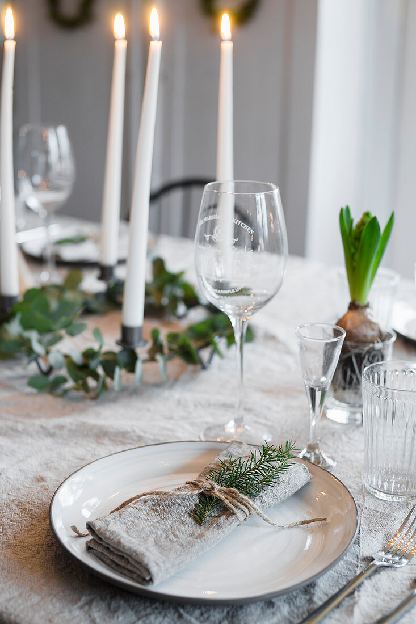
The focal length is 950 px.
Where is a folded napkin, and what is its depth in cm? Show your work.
Location: (172, 527)
Edges: (99, 557), (309, 473)
Apparent size = √((309 - 99)² + (557 - 473)²) = 226 px
True size ≈ 17.0 cm
Depth = focal length × true size / apparent size = 950 × 17.0 / 226 = 71.5 cm
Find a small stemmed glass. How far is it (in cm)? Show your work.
Location: (318, 378)
Edges: (316, 463), (320, 323)
Apparent size = √((320 - 316)² + (463 - 323)²) = 140 px
True size ≈ 12.6 cm
Depth = focal length × true size / apparent size = 950 × 12.6 / 140 = 85.5 cm
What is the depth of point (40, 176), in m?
1.34
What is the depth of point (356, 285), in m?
0.97
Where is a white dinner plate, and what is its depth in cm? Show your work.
Location: (236, 553)
Edges: (51, 501), (347, 548)
Apparent size = √((347 - 51)² + (548 - 501)²) = 300 px
True size ≈ 23.5 cm
Depth = focal length × true size / apparent size = 950 × 23.5 / 300 = 74.4 cm
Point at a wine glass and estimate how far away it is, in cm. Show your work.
Location: (240, 270)
Edges: (236, 438), (242, 180)
Apparent size = √((242 - 236)² + (438 - 180)²) = 258 px
True size ≈ 23.6 cm
Depth = focal length × true size / apparent size = 950 × 23.6 / 258 = 86.9 cm
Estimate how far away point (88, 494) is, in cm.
79.0
